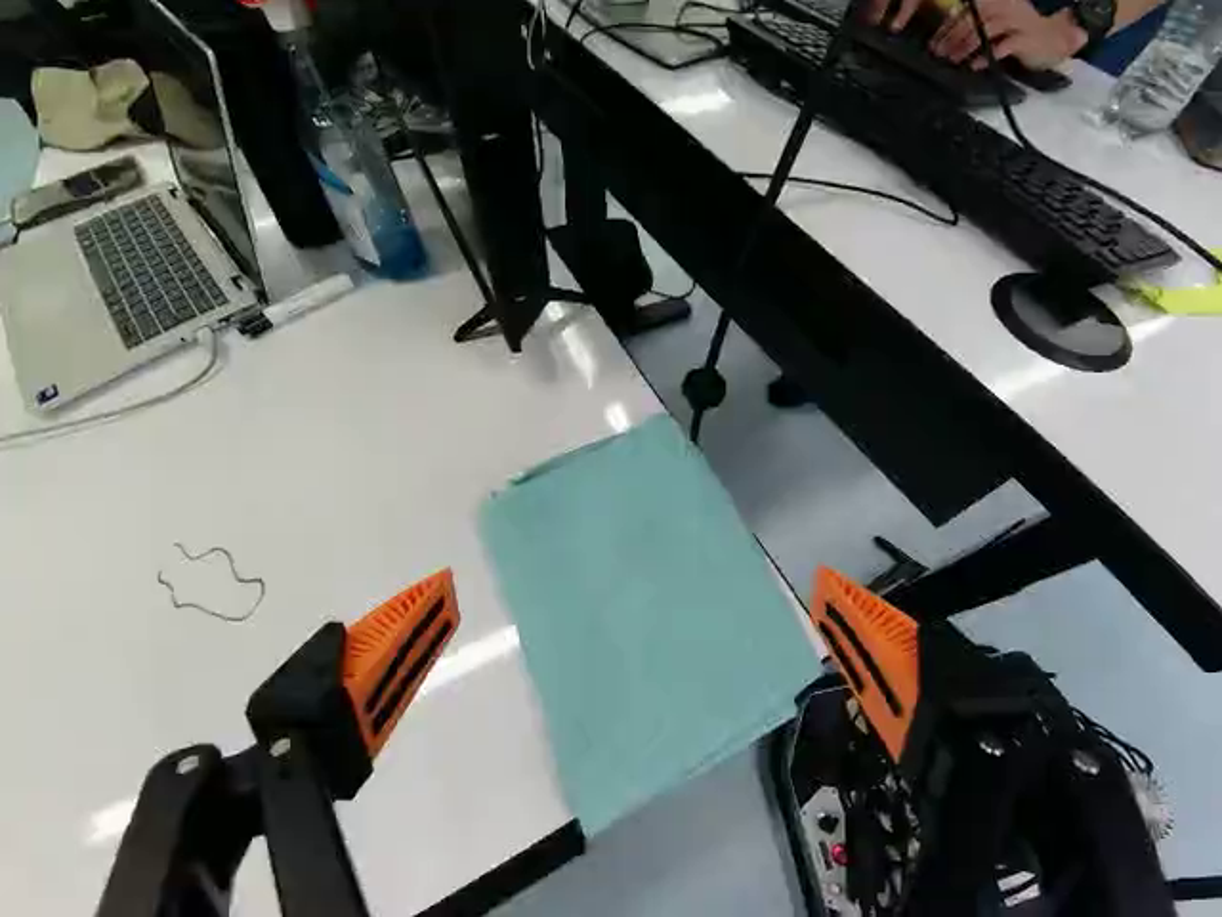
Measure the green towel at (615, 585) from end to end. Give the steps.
Physical size ≈ 24.7 cm
Edges: (549, 463), (713, 765)
Size in pixels = √((713 - 549)² + (765 - 463)²) = 344 px
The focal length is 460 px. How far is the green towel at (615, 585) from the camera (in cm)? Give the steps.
Depth = focal length × physical size / size in pixels = 460 × 24.7 / 344 = 33.0 cm
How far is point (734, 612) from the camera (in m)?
0.333
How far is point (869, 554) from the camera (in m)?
1.214
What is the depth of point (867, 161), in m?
0.375
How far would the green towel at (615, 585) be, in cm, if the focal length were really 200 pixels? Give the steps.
Depth = focal length × physical size / size in pixels = 200 × 24.7 / 344 = 14.4 cm
